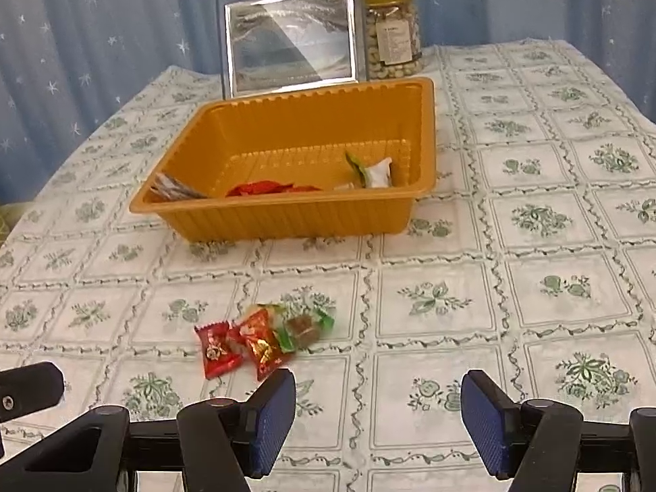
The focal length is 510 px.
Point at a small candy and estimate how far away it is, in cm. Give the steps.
Position in the image: (219, 358)
Endpoints: (214, 324), (225, 372)
Apparent size = sqrt((225 - 214)^2 + (372 - 324)^2) = 49 px
Real size ≈ 3.5 cm
Depth = focal length * real size / apparent size = 510 * 3.5 / 49 = 36.4 cm
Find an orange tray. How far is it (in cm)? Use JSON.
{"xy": [295, 138], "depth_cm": 55.8}
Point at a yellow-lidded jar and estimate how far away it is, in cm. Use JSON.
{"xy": [392, 22], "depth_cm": 67.4}
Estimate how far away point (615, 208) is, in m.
0.421
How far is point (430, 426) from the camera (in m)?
0.286
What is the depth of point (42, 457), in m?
0.065
